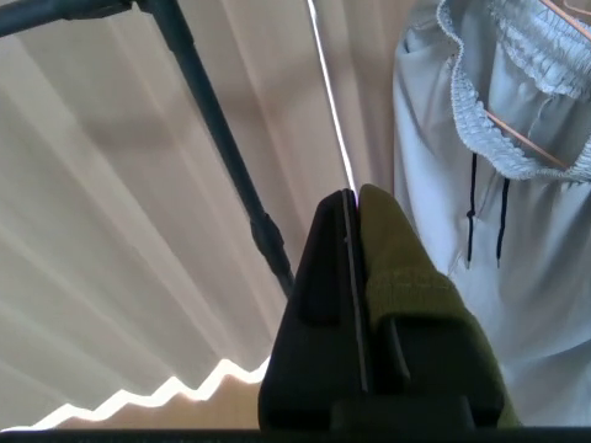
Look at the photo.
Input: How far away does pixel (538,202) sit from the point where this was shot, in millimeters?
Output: 339 millimeters
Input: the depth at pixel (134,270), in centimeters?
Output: 93.0 centimeters
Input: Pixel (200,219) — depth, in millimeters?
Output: 835 millimeters
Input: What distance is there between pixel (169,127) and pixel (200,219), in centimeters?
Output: 21.4 centimeters
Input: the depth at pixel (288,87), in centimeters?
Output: 66.2 centimeters
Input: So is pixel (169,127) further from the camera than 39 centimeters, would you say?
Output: yes
